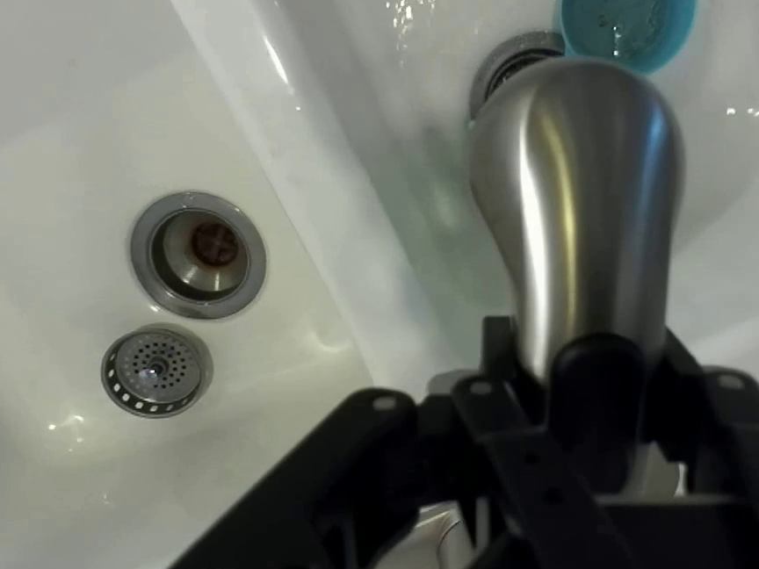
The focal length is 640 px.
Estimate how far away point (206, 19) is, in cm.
34.0
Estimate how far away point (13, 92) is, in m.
0.499
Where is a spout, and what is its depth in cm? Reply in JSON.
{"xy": [576, 202], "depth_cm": 13.7}
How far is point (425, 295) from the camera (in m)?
0.402
